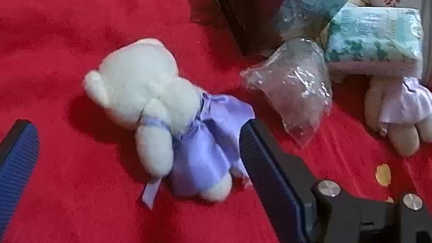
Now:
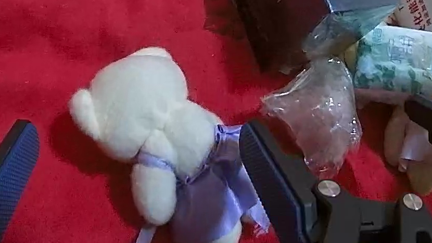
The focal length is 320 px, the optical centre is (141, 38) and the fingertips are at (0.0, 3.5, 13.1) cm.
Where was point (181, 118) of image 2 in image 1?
[172, 88]
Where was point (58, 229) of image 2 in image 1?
[77, 189]
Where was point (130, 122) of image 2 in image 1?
[132, 93]
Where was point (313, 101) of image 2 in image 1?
[284, 71]
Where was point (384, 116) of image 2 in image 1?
[362, 87]
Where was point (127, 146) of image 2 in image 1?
[130, 112]
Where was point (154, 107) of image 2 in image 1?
[150, 81]
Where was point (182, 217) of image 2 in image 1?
[179, 169]
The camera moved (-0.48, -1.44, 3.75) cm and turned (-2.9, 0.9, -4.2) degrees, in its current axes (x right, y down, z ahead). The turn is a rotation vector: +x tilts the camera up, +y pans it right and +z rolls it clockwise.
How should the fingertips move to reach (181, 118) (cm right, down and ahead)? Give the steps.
In image 1: (172, 88)
Lens distortion: small
With the camera's turn undone = (172, 88) rotated by (2.9, -0.9, 4.2) degrees = (164, 73)
Parallax in y = 73 - 118 = -45 px
Pixels from centre = 73 - 38 = 35 px
Depth = (focal length · move down - pixels from centre · move ahead) / parallax = (320 · (-1.44) - 35 · 3.75) / (-45) = (-460.8 - 131.25) / (-45) = -592.05 / (-45) = 13.2 cm
Right of the camera = (x - centre x) · depth / focal length = (181 - 141) · 13.2 / 320 = 1.6 cm
Down from the camera = (y - centre y) · depth / focal length = (118 - 38) · 13.2 / 320 = 3.3 cm
From the fingertips = (right, down, depth) - fingertips = (1.6, 3.3, 13.2) - (0.0, 3.5, 13.1) = (1.6, -0.2, 0.1) cm
Between the fingers? yes
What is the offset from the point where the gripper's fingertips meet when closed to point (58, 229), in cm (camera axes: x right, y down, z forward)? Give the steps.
In image 1: (77, 189)
Lens distortion: too large to triangulate
Estimated depth ≈ 11.7 cm
Right of the camera ≈ -3.6 cm
Down from the camera ≈ 8.3 cm
From the fingertips = (right, down, depth) - fingertips = (-3.6, 8.3, 11.7) - (0.0, 3.5, 13.1) = (-3.6, 4.8, -1.4) cm
Between the fingers? no
